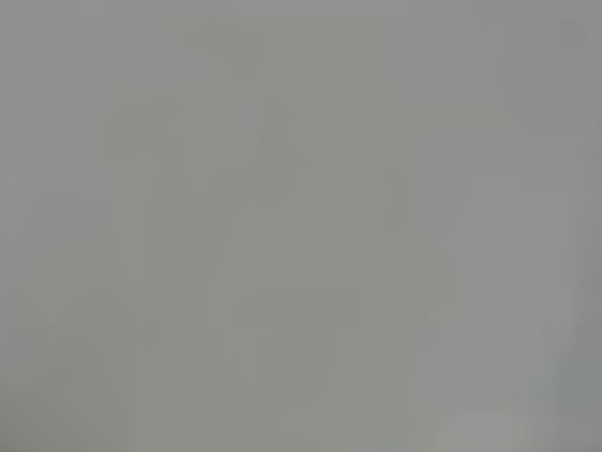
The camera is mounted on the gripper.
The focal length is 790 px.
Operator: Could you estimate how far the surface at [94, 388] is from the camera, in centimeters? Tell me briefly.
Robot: Close to 70.6 centimetres.
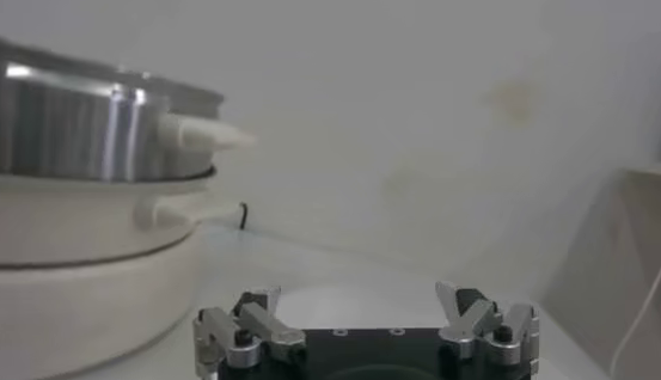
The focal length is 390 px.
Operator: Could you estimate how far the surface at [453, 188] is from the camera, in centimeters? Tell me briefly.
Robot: Close to 64.9 centimetres.
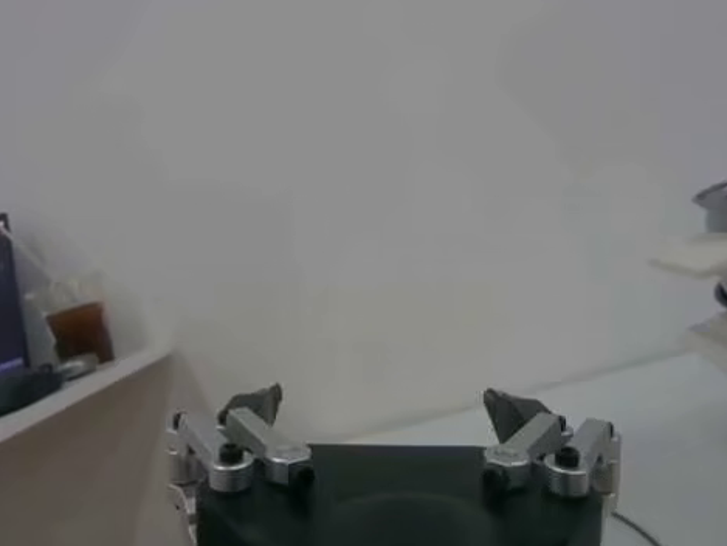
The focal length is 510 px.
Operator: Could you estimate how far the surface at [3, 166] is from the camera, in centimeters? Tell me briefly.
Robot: Close to 74.4 centimetres.
